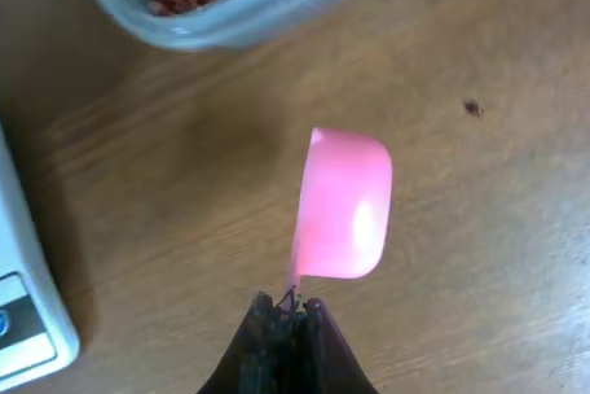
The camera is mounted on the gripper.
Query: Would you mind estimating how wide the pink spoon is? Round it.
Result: Approximately 3 cm.
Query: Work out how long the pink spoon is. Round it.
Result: Approximately 4 cm.
